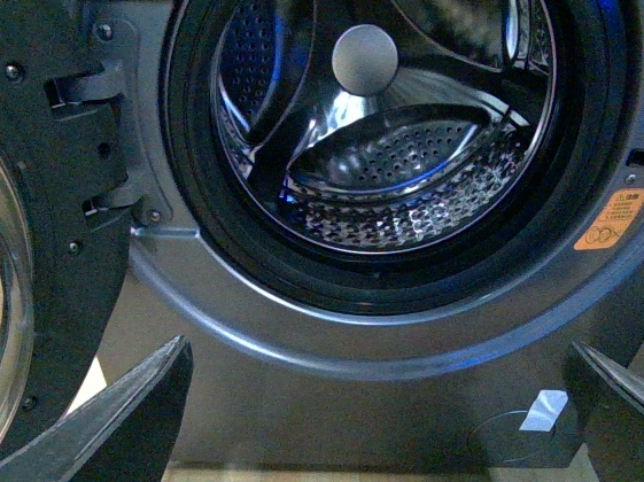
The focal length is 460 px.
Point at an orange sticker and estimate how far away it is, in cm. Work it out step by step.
Location: (625, 204)
Opposite edges: (591, 250), (637, 188)
Size in pixels = √((637 − 591)² + (250 − 188)²) = 77 px
True size ≈ 6.5 cm
Depth = focal length × true size ÷ size in pixels = 460 × 6.5 ÷ 77 = 38.8 cm
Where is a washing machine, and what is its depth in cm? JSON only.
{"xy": [240, 186], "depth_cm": 46.3}
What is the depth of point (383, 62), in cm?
77.4
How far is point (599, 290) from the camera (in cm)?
45.0
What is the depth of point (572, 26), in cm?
34.5
